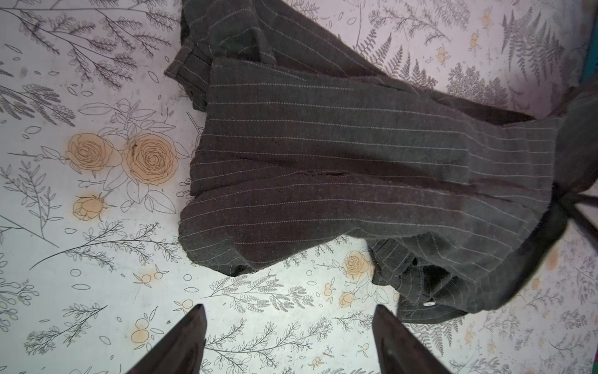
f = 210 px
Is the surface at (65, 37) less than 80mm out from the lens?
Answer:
no
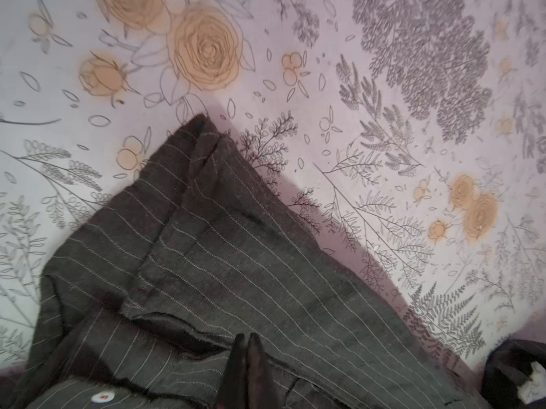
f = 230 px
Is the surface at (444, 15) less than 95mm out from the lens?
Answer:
no
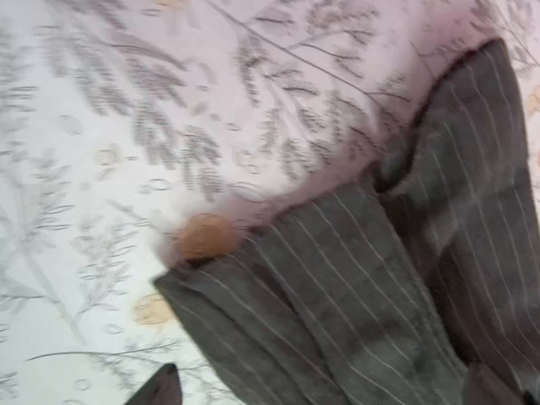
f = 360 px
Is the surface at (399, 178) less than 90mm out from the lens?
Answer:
no
